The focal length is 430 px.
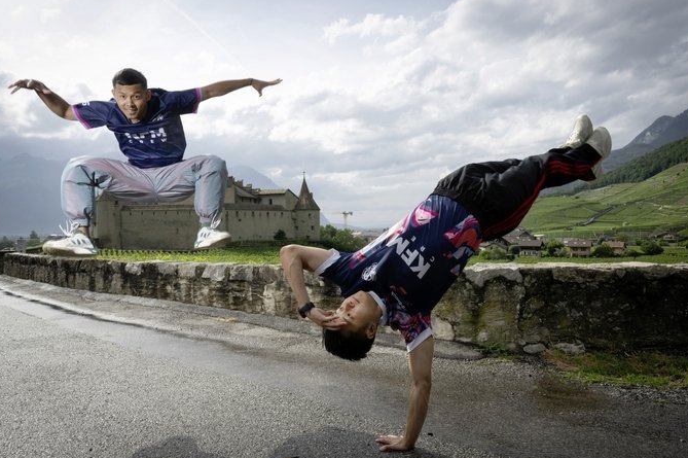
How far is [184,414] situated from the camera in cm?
377

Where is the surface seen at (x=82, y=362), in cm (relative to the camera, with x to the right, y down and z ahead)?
(-330, 169, 546)

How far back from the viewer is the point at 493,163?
3414 mm

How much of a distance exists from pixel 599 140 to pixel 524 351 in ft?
9.36

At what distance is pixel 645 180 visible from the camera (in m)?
12.6

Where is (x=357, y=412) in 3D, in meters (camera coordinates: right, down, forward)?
(0.12, 1.62, 3.78)

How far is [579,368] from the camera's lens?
4585 mm

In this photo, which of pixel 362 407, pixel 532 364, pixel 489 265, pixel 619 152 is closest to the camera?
pixel 362 407

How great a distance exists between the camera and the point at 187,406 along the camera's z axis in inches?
156

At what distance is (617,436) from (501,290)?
229cm

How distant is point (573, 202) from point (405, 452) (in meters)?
12.0

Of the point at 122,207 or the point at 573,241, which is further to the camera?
the point at 122,207

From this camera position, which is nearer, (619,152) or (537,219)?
(537,219)

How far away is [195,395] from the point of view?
425 centimetres

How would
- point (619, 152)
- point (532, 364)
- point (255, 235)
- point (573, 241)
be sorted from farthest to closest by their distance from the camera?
point (619, 152)
point (255, 235)
point (573, 241)
point (532, 364)

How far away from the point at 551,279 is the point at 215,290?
6611 millimetres

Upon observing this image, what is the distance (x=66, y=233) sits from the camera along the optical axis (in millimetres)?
4942

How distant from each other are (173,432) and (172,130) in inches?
145

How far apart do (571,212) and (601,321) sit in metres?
7.58

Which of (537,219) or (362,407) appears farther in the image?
(537,219)

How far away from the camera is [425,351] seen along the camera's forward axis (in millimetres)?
3115

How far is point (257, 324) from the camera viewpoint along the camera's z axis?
24.8 ft

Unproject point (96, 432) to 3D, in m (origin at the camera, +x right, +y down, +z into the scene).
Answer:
(-1.97, 1.62, 3.43)
